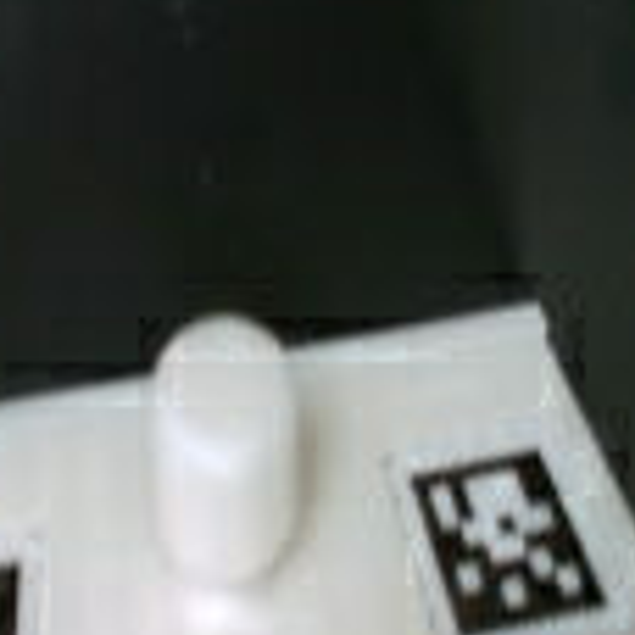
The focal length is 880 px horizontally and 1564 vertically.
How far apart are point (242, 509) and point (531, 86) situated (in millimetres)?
63

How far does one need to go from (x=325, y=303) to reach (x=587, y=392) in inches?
2.02

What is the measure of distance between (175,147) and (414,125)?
0.121 ft

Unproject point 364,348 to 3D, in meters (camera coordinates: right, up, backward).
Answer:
(0.008, -0.003, -0.145)

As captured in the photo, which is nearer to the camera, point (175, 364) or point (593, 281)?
point (175, 364)

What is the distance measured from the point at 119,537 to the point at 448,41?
6.3 cm

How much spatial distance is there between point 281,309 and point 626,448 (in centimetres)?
7.0

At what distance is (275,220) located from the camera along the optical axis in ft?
0.447

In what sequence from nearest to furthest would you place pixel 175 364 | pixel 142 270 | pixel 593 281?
1. pixel 175 364
2. pixel 142 270
3. pixel 593 281

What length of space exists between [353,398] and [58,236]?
47 mm

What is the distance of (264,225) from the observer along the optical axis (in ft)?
0.447

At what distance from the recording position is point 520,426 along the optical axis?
0.136m

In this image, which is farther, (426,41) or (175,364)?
(426,41)

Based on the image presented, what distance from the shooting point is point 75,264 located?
0.130 metres

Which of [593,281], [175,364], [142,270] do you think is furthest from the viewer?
[593,281]

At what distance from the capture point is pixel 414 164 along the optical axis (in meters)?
0.139

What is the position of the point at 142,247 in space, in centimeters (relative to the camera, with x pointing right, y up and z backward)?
(-2.7, 0.6, -13.2)

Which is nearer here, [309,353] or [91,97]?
[91,97]

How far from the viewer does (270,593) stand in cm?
11.7

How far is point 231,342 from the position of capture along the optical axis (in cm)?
11.2

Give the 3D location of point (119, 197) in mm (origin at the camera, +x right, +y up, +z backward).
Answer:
(-29, 10, -129)

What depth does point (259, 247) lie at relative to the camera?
0.137 metres

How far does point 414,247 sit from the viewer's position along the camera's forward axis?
14.4cm
